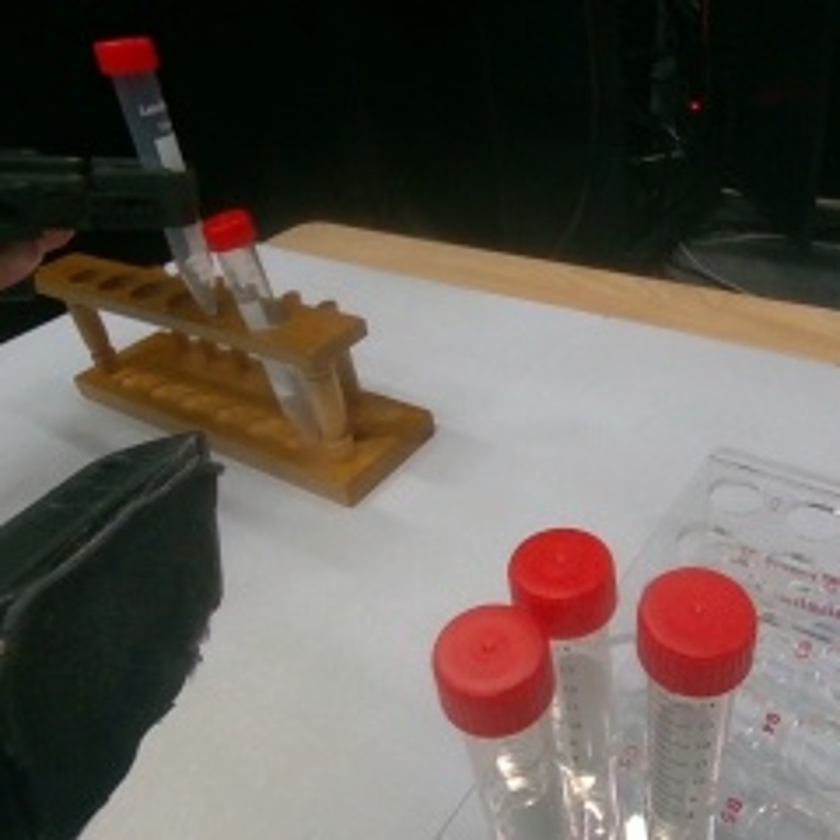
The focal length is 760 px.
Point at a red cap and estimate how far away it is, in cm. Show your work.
Pixel: (698, 614)
Endpoints: (698, 568), (698, 694)
Apparent span = 694 - 568 = 126 px
Real span ≈ 2.2 cm
Depth = focal length * real span / apparent span = 760 * 2.2 / 126 = 13.3 cm
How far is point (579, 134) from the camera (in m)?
1.560
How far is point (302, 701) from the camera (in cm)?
27.8
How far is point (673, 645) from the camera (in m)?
0.128
